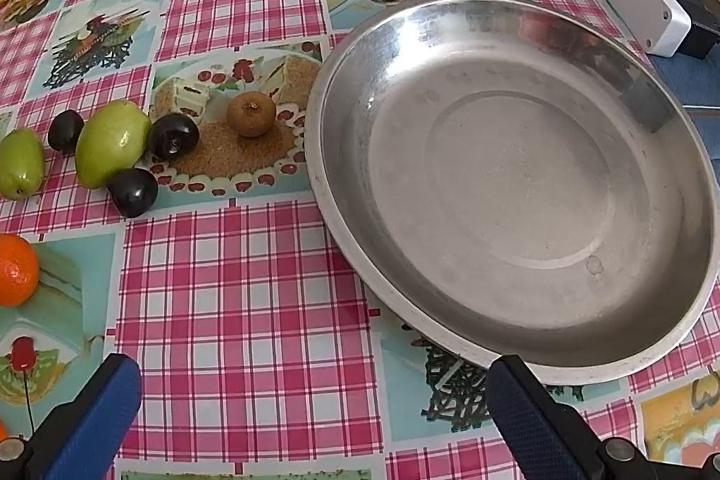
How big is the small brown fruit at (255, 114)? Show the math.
Actual size ≈ 2.6 cm
Edge pixels: (226, 114), (275, 114)
Apparent size = 275 − 226 = 49 px
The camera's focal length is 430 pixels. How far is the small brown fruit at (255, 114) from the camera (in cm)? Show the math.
Depth = focal length × actual size / apparent size = 430 × 2.6 / 49 = 22.8 cm
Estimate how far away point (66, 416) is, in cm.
7.5
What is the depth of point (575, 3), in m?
0.27
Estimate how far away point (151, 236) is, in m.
0.21
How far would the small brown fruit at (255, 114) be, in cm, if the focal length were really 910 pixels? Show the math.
Depth = focal length × actual size / apparent size = 910 × 2.6 / 49 = 48.3 cm
